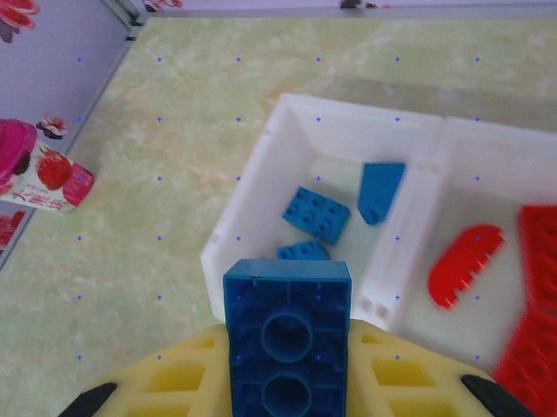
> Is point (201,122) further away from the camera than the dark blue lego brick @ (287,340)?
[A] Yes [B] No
A
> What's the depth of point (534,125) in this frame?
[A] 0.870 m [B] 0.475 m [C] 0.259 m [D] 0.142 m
C
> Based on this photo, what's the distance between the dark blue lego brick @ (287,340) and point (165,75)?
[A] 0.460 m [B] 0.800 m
A
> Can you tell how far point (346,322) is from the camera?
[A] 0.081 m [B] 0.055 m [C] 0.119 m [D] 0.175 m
A
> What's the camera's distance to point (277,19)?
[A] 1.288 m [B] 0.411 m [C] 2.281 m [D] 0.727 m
B
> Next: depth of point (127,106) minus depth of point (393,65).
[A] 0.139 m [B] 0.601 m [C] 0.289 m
A
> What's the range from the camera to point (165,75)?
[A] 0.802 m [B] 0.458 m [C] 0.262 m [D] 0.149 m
B
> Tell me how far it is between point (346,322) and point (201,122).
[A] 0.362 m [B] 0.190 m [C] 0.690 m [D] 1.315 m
A
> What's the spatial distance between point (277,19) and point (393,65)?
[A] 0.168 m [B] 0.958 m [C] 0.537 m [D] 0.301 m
A
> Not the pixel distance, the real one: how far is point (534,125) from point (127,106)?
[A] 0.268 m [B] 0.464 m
B
